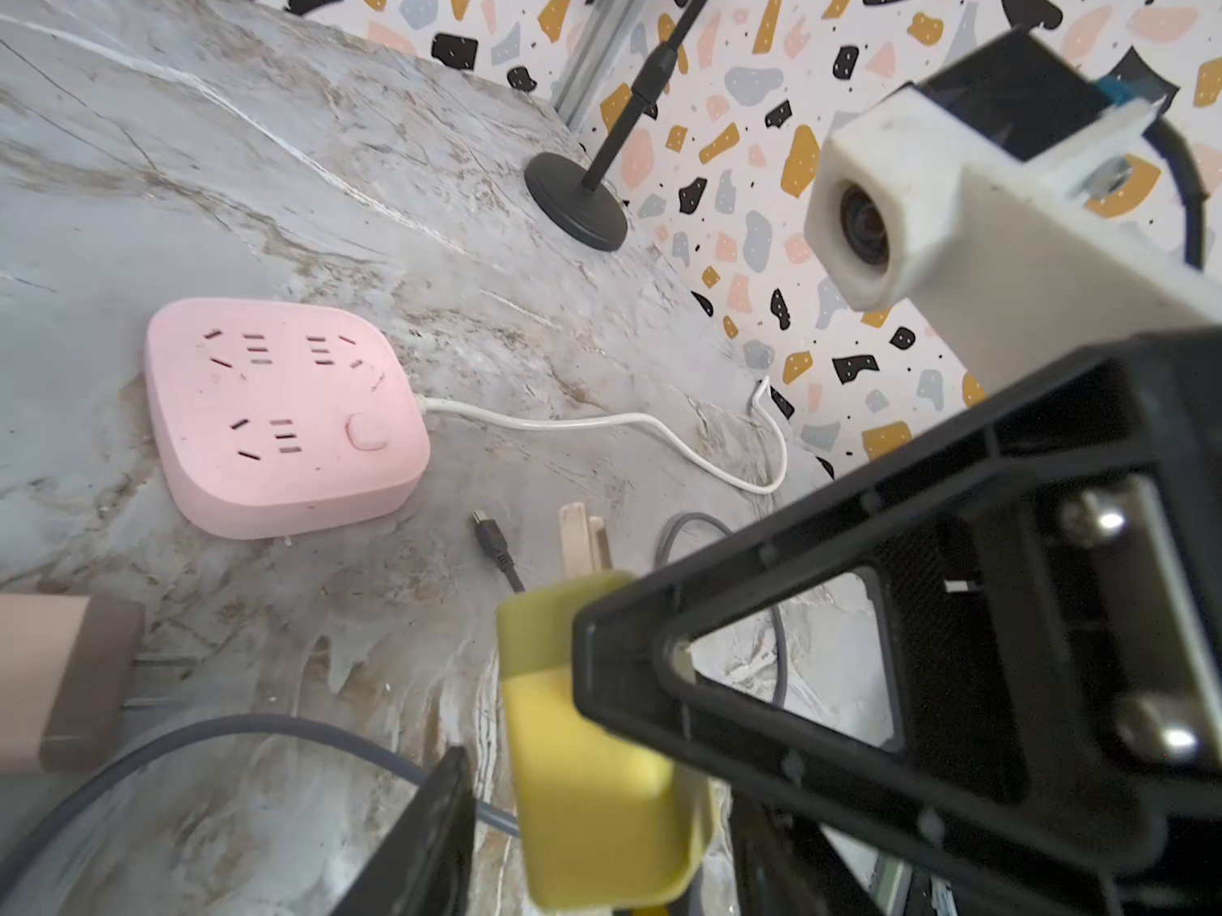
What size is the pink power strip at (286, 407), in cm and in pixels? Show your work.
Physical span ~ 9.9 cm
Edge pixels: (269, 301), (307, 531)
Span in pixels = sqrt((307 - 269)**2 + (531 - 301)**2) = 233 px
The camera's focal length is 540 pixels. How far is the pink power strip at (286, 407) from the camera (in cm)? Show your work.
Depth = focal length * physical span / span in pixels = 540 * 9.9 / 233 = 22.9 cm
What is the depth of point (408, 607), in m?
0.237
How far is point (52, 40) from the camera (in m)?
0.290
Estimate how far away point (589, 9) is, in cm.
61.8
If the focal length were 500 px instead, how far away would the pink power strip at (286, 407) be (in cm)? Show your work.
Depth = focal length * physical span / span in pixels = 500 * 9.9 / 233 = 21.2 cm
